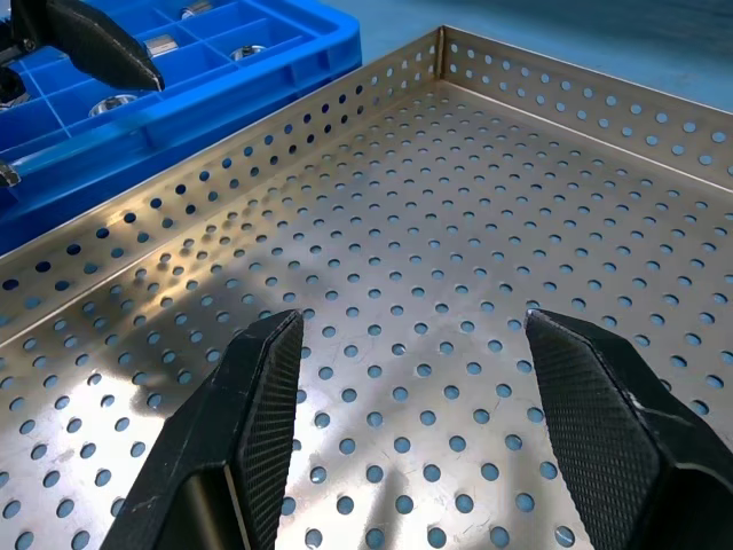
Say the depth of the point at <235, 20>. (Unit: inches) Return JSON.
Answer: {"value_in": 15.0}
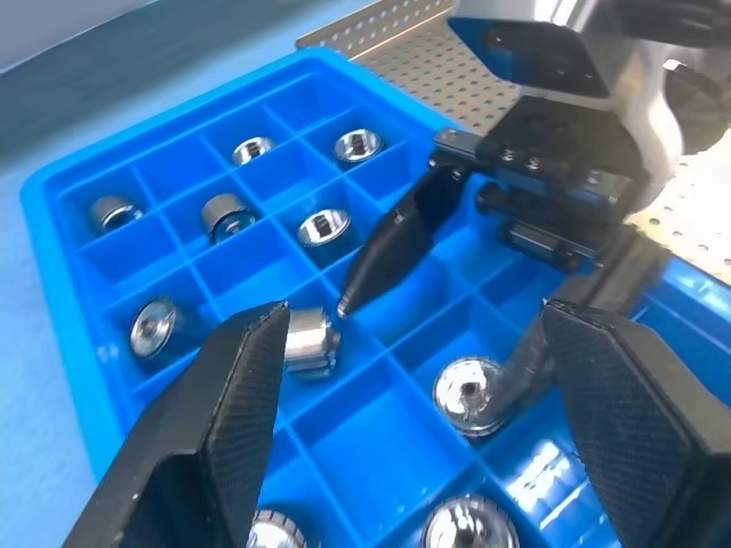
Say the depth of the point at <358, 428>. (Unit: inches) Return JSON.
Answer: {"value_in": 8.2}
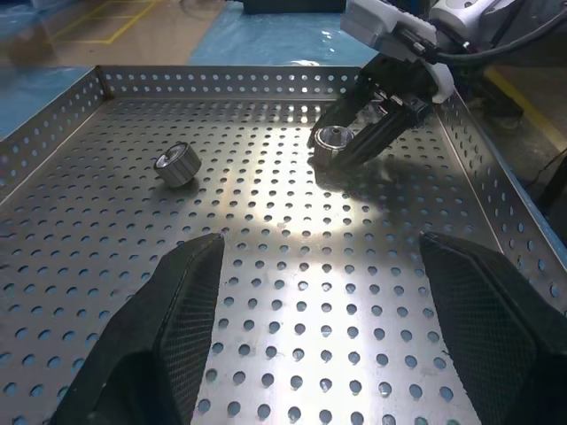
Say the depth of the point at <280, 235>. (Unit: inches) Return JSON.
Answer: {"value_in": 10.1}
